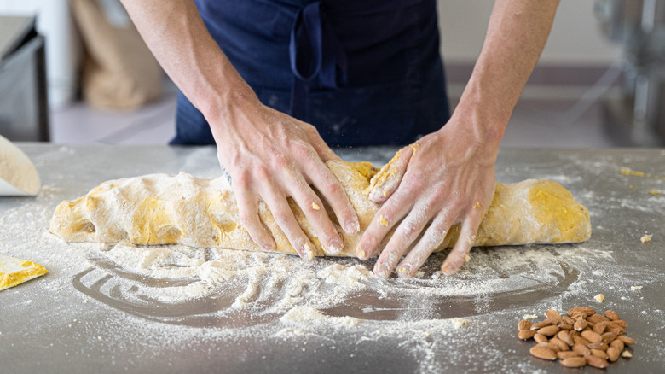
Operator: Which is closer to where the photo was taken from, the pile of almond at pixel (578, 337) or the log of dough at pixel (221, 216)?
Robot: the pile of almond
